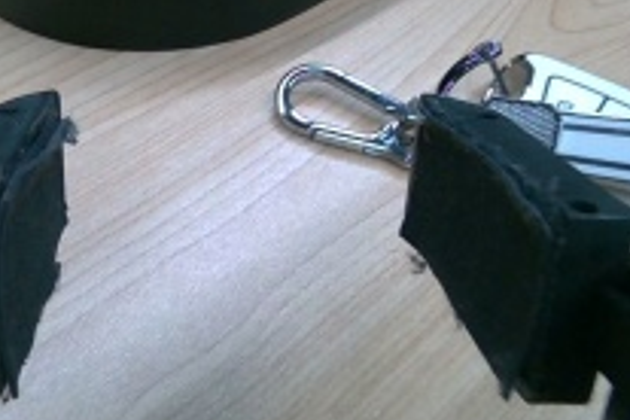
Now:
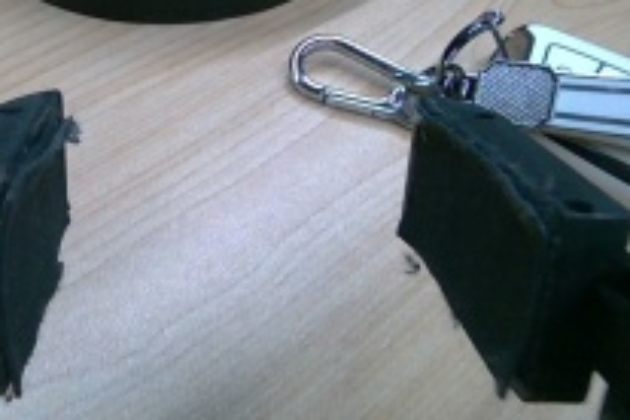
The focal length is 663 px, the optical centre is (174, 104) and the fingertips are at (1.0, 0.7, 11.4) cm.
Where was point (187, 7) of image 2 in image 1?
[167, 33]
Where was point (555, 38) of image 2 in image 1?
[555, 69]
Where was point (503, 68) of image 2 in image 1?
[502, 104]
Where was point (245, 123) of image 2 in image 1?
[229, 161]
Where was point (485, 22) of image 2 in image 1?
[482, 54]
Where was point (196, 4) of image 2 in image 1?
[176, 30]
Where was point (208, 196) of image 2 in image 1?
[191, 242]
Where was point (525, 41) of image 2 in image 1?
[523, 72]
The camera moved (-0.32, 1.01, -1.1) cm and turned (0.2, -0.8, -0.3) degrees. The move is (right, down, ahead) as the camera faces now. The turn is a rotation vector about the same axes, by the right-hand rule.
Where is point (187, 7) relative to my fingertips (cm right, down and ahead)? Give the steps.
Same point in image 1: (167, 33)
Lens distortion: small
With the camera's turn undone = (167, 33) rotated by (-0.2, 0.8, 0.3) degrees = (177, 35)
Shift in y = 35 - 7 = 28 px
Pixels from centre = 35 - 104 = -69 px
Depth = (focal length * move down - pixels from centre * move ahead) / shift = (663 * 1.01 - (-69) * (-1.1)) / 28 = (669.63 - 75.9) / 28 = 593.73 / 28 = 21.2 cm
Right of the camera = (x - centre x) * depth / focal length = (187 - 174) * 21.2 / 663 = 0.4 cm
Down from the camera = (y - centre y) * depth / focal length = (7 - 104) * 21.2 / 663 = -3.1 cm
From the fingertips = (right, down, depth) - fingertips = (0.4, -3.1, 21.2) - (1.0, 0.7, 11.4) = (-0.6, -3.8, 9.8) cm
If I closed now, would that point be between the fingertips? no
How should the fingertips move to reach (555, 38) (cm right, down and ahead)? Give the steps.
Same point in image 1: (555, 69)
Lens distortion: small
With the camera's turn undone = (555, 69) rotated by (-0.2, 0.8, 0.3) degrees = (568, 73)
Shift in y = 73 - 38 = 35 px
Pixels from centre = 73 - 104 = -31 px
Depth = (focal length * move down - pixels from centre * move ahead) / shift = (663 * 1.01 - (-31) * (-1.1)) / 35 = (669.63 - 34.1) / 35 = 635.53 / 35 = 18.2 cm
Right of the camera = (x - centre x) * depth / focal length = (555 - 174) * 18.2 / 663 = 10.5 cm
Down from the camera = (y - centre y) * depth / focal length = (38 - 104) * 18.2 / 663 = -1.8 cm
From the fingertips = (right, down, depth) - fingertips = (10.5, -1.8, 18.2) - (1.0, 0.7, 11.4) = (9.5, -2.5, 6.8) cm
If I closed now, would that point be between the fingertips? no
